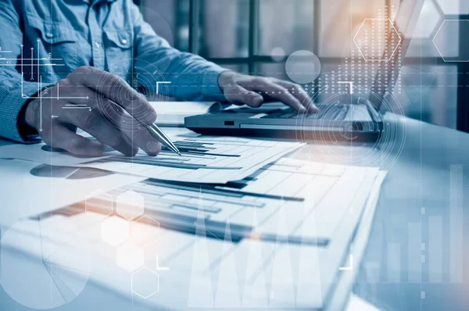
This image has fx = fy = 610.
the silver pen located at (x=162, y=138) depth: 62.8 cm
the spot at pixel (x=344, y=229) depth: 47.0 cm
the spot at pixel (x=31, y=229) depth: 45.9 cm
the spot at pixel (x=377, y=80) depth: 65.0 cm
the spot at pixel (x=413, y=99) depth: 63.5 cm
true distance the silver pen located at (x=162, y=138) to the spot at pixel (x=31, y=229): 20.0 cm
